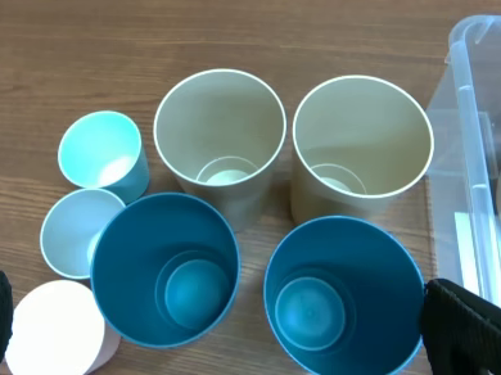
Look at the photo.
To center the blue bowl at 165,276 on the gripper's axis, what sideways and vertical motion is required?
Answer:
4.9 cm to the left / 19.7 cm down
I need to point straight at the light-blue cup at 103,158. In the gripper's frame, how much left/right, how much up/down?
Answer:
11.9 cm to the left / 12.7 cm down
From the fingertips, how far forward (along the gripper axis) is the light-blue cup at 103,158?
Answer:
30.5 cm
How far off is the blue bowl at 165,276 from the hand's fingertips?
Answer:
29.4 cm
